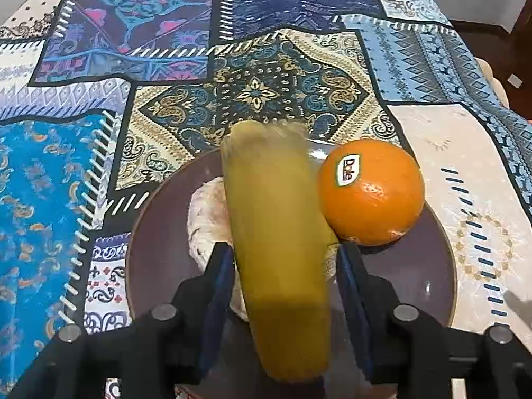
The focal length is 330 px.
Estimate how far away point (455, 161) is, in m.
0.247
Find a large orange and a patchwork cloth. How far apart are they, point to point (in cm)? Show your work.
Large orange: at (371, 182), depth ≈ 17.0 cm
Patchwork cloth: at (124, 70), depth ≈ 27.7 cm
Difference across the image ≈ 22.8 cm
Depth difference = 27.7 - 17.0 = 10.7 cm
Distance = sqrt(difference across the image^2 + depth difference^2) = sqrt(22.8^2 + 10.7^2) = 25.2 cm
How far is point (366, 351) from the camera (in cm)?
6.9
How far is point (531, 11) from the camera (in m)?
1.384
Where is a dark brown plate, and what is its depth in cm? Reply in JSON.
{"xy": [418, 265], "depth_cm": 18.5}
